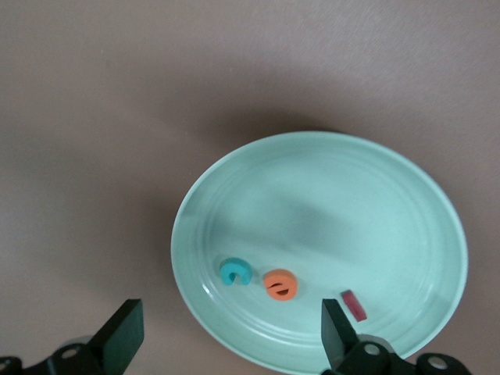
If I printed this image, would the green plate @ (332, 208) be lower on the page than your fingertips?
No
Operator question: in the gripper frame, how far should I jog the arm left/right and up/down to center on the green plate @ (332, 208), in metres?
0.066 metres to the right / 0.045 metres up
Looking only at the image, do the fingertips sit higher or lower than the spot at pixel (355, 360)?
Higher
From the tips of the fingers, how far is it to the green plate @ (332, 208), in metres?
About 0.096 metres
